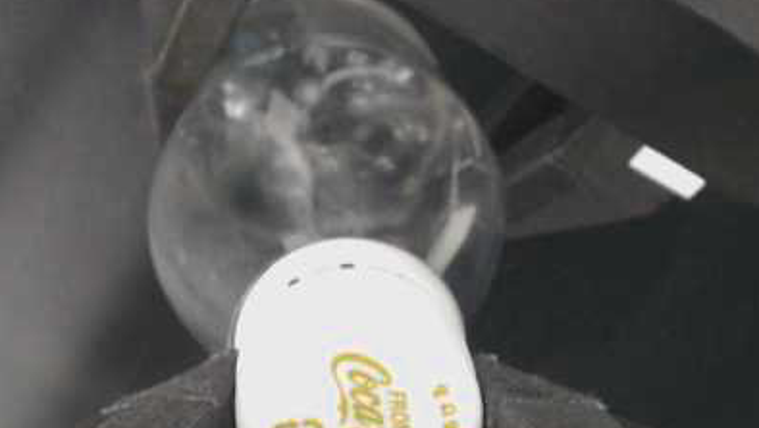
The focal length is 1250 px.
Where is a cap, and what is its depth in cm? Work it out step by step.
Position in the image: (353, 413)
Edge pixels: (235, 386), (478, 386)
Apparent span = 478 − 235 = 243 px
Actual span ≈ 2.7 cm
Depth = focal length × actual span ÷ apparent span = 1250 × 2.7 ÷ 243 = 13.9 cm
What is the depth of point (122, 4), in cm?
31.5
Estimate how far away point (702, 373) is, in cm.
36.3
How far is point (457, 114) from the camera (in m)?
0.198
